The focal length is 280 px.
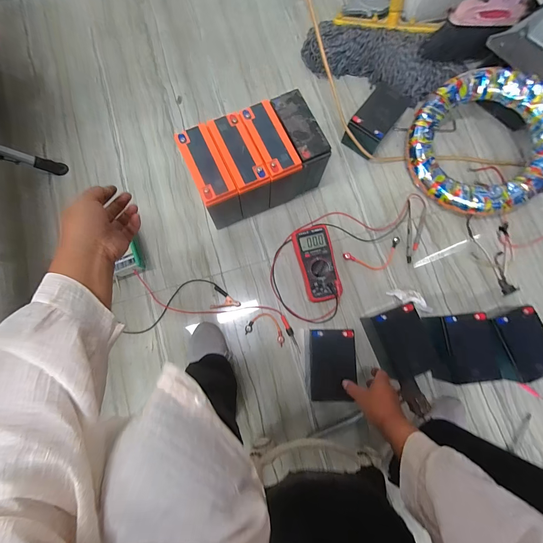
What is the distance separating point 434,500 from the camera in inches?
12.40

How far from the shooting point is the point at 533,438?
27.43 inches

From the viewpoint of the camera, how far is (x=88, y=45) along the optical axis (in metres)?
0.95

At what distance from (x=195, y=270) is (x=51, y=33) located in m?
1.00

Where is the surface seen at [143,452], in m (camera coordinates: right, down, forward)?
(-0.109, 0.154, 0.240)

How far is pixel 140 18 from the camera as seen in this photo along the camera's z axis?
3.131 feet

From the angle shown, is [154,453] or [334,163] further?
[334,163]

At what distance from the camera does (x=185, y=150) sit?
0.65 metres

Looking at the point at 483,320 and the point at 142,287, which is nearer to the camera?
the point at 483,320

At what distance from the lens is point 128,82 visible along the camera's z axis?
3.033 feet

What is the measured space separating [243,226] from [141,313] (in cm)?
36.6

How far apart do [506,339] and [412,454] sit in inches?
17.83

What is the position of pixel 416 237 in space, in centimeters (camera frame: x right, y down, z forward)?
(41.3, -9.8, 80.2)

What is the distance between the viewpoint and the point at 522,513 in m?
0.28

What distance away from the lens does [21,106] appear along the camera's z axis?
0.92 meters

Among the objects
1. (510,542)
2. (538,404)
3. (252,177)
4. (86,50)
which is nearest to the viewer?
(510,542)

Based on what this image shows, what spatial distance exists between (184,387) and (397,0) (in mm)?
1172

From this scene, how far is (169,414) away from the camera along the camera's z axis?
26.4cm

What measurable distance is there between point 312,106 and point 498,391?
3.142ft

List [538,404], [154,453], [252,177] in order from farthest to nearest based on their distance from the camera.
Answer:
[538,404] → [252,177] → [154,453]

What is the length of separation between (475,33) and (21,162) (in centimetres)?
137.2

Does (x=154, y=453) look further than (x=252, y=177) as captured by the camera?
No

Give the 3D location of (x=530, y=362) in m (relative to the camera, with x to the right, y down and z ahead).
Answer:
(0.590, 0.207, 0.644)
